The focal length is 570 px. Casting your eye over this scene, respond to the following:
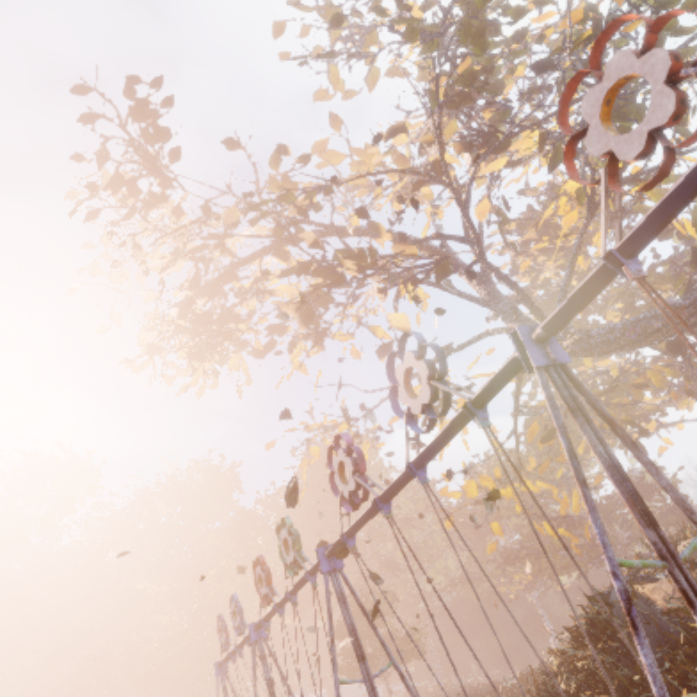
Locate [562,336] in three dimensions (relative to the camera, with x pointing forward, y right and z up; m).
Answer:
(18.75, 6.67, 0.30)

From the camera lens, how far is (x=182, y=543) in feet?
231

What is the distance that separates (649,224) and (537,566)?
5260 cm

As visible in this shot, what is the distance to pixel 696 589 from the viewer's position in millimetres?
4069

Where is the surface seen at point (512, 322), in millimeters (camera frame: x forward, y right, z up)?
(21101, 5768, 850)

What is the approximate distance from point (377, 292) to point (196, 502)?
62.0 metres

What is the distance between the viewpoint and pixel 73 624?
57.7 m

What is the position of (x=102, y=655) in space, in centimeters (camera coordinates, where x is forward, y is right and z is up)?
(5427, -2522, -3131)

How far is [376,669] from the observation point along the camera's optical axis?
4229cm

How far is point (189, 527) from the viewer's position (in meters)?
70.6

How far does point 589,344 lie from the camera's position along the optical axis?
17.9 m

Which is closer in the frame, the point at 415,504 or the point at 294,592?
the point at 294,592

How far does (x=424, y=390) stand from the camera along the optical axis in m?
6.58

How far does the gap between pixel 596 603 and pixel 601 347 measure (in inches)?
384

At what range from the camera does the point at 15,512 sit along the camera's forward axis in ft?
227

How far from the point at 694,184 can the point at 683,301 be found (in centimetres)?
1457

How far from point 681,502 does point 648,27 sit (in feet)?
11.1

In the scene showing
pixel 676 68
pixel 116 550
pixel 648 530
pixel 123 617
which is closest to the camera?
pixel 676 68

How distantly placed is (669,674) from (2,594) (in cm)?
6818

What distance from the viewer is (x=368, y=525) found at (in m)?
54.1

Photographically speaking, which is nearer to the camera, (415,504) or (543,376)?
(543,376)

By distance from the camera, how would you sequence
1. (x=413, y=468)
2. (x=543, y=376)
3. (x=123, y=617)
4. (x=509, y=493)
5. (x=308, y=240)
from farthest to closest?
(x=123, y=617)
(x=509, y=493)
(x=308, y=240)
(x=413, y=468)
(x=543, y=376)

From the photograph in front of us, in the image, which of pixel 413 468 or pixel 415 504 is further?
pixel 415 504
